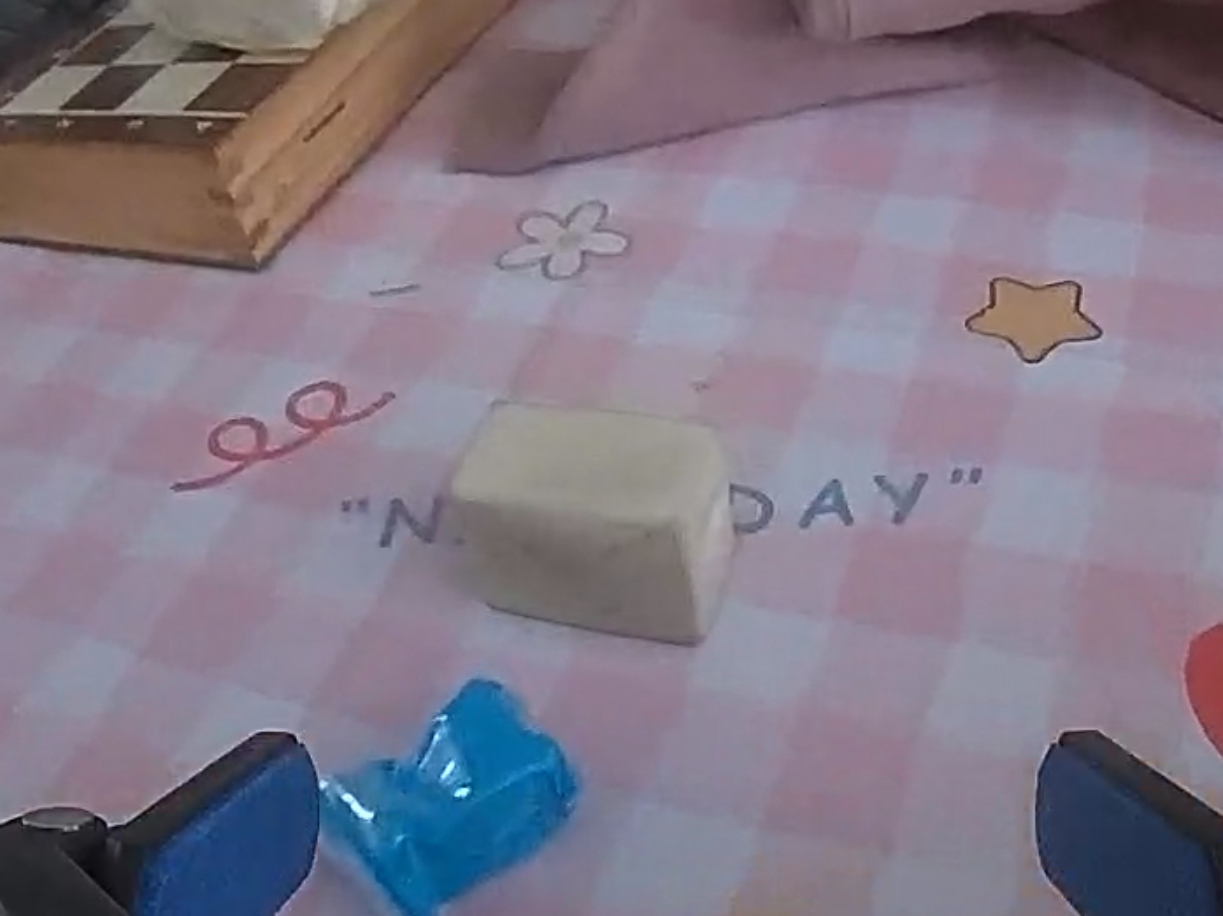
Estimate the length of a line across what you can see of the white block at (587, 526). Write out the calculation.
Real size ≈ 4.7 cm
Edge pixels: (573, 623), (606, 411)
Size in pixels = √((606 - 573)² + (623 - 411)²) = 215 px
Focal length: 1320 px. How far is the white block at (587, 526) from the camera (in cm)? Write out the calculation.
Distance = focal length × real size / size in pixels = 1320 × 4.7 / 215 = 28.9 cm
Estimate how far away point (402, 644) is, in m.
0.295
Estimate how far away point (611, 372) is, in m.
0.351
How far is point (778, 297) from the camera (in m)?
0.363
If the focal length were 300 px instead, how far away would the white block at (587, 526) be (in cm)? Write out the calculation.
Distance = focal length × real size / size in pixels = 300 × 4.7 / 215 = 6.6 cm
